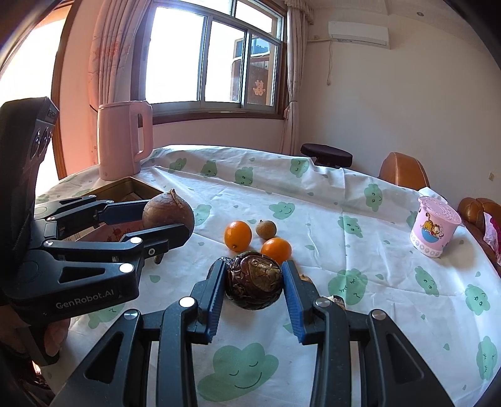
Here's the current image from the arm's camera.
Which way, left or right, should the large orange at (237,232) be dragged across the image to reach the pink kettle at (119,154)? Left.
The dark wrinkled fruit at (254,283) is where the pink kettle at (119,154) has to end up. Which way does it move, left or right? Right.
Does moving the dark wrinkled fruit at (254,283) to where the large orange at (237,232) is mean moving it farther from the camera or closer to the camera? Farther.
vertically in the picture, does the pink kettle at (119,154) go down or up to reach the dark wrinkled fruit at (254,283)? Down.
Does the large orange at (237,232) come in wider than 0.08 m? No.
